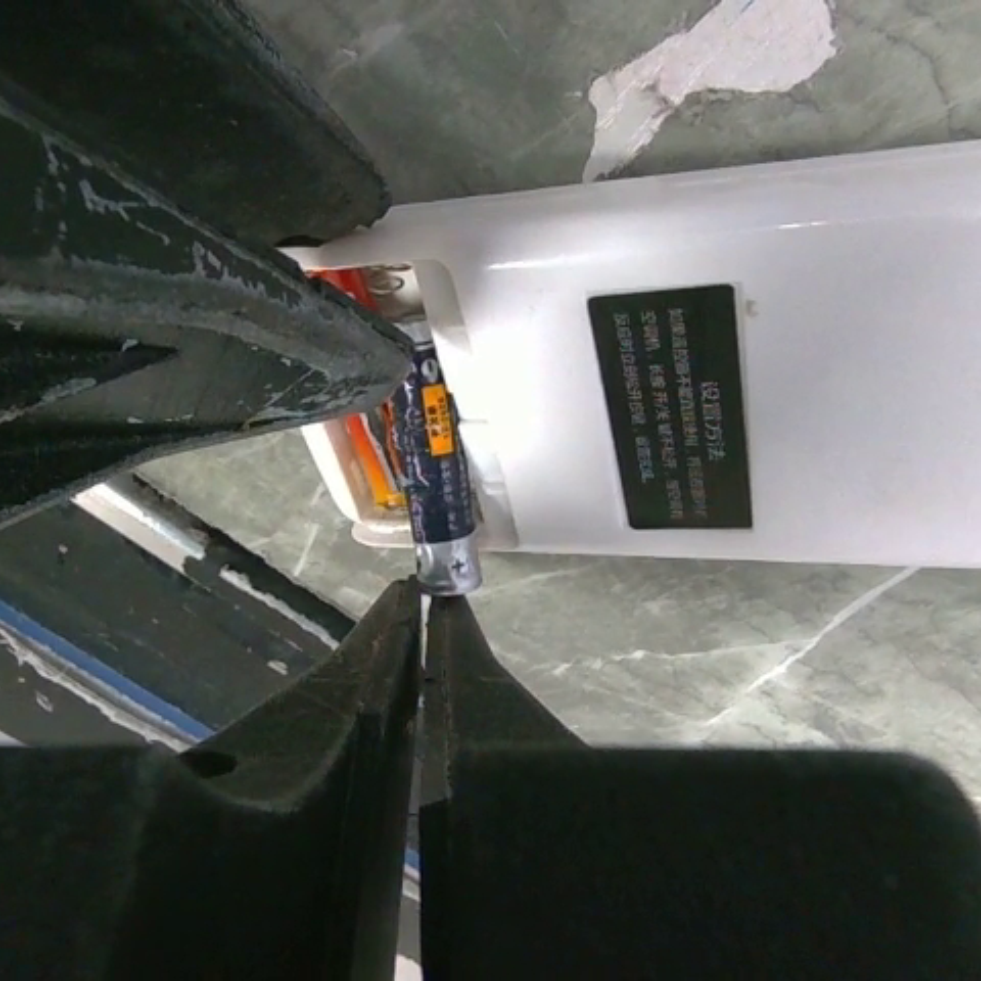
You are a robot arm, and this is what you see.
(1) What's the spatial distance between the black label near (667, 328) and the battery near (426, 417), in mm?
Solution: 36 mm.
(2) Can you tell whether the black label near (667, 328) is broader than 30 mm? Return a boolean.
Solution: False
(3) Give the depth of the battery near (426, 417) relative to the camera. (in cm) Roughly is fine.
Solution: 12 cm.
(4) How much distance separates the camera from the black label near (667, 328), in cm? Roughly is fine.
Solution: 11 cm.
